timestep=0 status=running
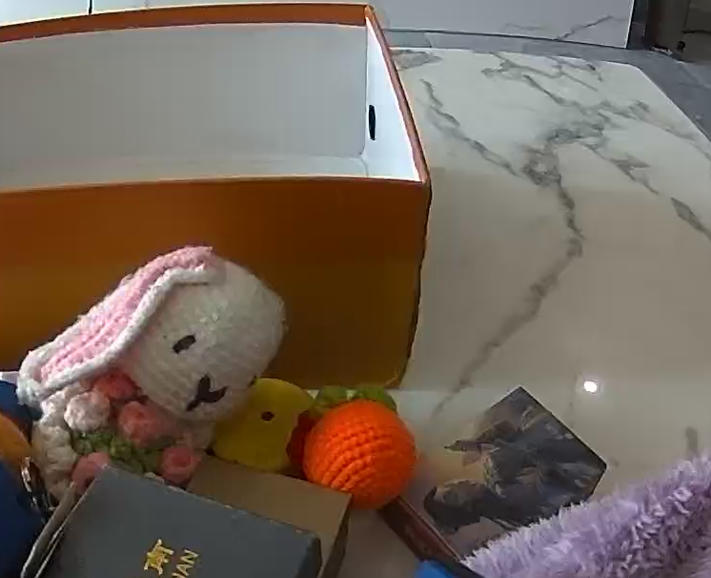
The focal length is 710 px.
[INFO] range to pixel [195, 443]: 10 inches
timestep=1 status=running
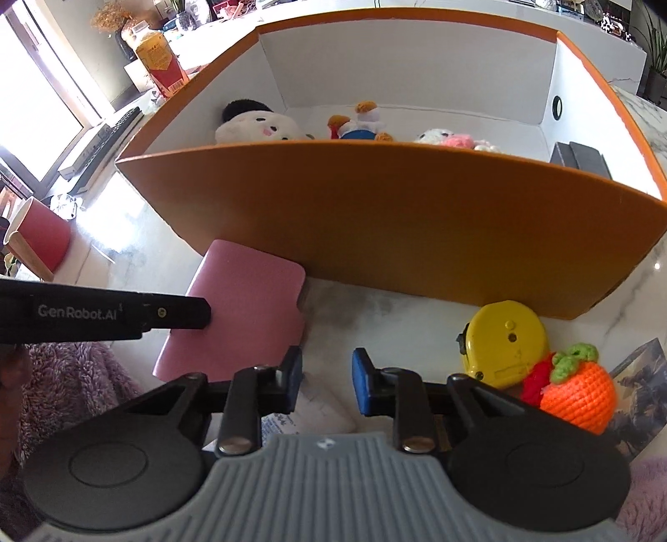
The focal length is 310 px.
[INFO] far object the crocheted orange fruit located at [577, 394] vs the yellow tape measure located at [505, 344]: the yellow tape measure
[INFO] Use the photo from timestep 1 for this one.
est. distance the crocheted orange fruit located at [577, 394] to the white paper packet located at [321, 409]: 5 inches
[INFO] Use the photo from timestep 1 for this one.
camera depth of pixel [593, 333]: 6 inches
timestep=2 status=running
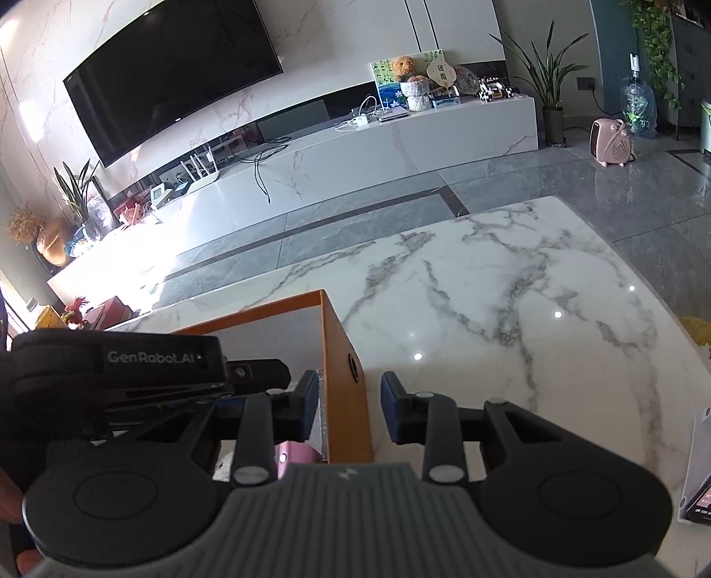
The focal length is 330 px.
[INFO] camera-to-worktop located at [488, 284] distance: 15 inches
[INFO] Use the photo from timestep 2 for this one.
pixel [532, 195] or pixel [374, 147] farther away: pixel [374, 147]
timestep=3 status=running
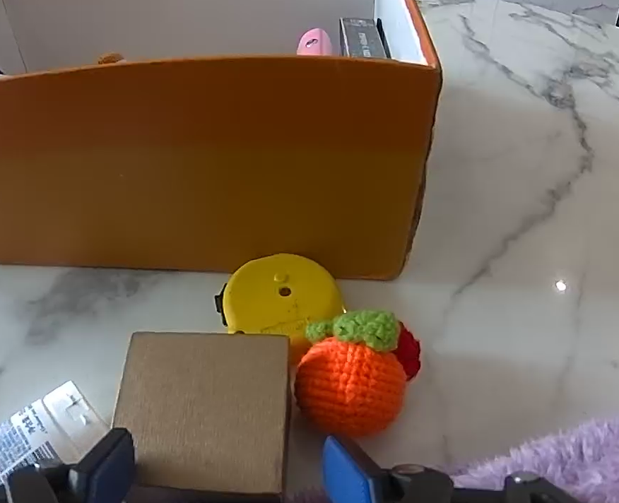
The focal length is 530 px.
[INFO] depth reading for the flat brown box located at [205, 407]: 7 inches
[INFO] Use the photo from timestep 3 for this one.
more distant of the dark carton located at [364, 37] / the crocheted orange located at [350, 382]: the dark carton
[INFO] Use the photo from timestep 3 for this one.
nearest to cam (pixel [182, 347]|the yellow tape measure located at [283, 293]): pixel [182, 347]
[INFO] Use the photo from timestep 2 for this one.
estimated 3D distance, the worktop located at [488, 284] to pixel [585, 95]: 85 inches
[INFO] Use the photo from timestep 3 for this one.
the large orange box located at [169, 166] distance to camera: 8 inches
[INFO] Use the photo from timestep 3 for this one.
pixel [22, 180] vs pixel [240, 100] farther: pixel [22, 180]
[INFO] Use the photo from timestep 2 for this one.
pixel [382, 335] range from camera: 15 inches
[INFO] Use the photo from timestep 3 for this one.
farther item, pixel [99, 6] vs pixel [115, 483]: pixel [99, 6]
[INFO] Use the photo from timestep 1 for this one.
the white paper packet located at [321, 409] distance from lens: 7 inches
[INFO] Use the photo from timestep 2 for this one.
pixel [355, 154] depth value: 59 inches
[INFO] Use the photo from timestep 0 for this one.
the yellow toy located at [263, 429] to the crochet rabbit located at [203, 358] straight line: 3 inches
